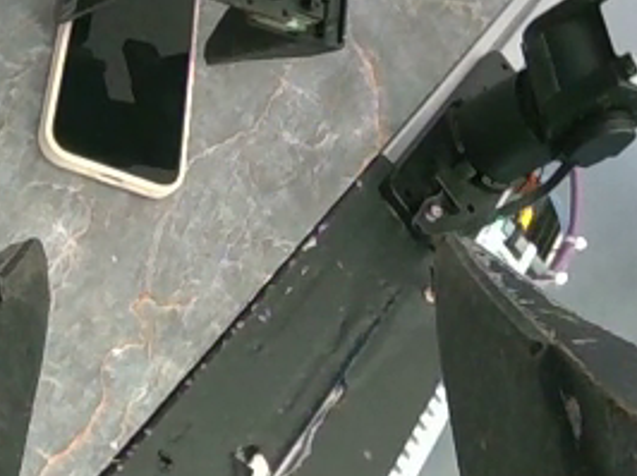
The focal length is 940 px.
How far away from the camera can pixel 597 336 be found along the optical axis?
10.5 cm

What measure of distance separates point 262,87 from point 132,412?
210 mm

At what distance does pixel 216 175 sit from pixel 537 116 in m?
0.21

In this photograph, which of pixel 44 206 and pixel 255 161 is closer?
pixel 44 206

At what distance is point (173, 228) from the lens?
46.7 centimetres

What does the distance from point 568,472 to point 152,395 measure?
0.35 meters

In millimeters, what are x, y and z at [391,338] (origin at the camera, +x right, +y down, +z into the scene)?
(40, 55, 536)

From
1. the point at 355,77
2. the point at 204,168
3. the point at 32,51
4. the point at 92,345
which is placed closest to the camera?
the point at 92,345

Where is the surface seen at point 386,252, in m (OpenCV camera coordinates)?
(0.039, 0.007, 0.560)

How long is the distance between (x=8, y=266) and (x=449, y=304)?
0.06 meters

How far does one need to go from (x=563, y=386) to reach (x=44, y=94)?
390 mm

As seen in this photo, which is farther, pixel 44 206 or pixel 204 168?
pixel 204 168

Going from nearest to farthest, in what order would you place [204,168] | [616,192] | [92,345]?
[92,345] < [204,168] < [616,192]

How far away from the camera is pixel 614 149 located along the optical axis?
559 millimetres

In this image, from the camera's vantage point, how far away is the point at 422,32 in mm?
666

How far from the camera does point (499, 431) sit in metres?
0.11

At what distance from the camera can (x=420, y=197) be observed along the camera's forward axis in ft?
1.92

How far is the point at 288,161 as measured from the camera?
21.07 inches

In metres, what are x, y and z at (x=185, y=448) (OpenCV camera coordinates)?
(-0.060, 0.094, 0.430)

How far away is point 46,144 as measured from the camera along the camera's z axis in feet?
1.39

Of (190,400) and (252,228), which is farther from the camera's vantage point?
(252,228)

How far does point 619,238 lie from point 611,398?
681 millimetres

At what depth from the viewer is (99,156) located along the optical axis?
43.7cm
